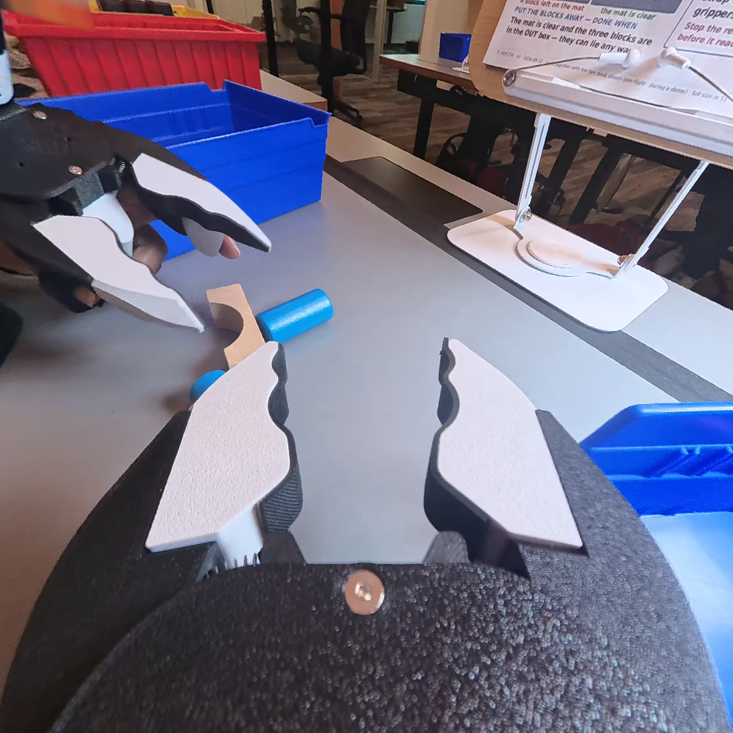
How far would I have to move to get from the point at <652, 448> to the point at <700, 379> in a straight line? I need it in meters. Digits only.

0.219

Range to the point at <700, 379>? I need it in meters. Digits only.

0.288

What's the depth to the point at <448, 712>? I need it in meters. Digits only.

0.040

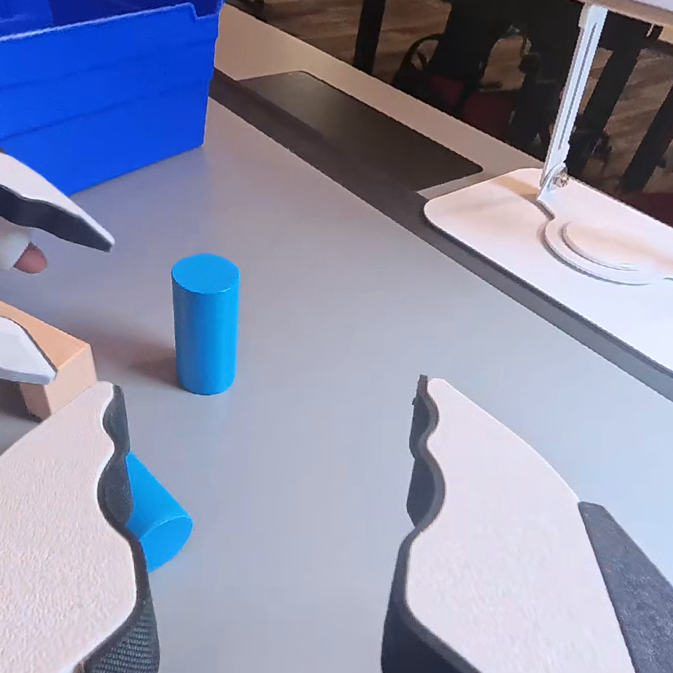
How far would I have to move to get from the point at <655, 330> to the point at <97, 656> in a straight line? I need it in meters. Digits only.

0.382

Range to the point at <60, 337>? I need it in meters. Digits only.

0.233

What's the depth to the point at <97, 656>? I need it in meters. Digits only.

0.059

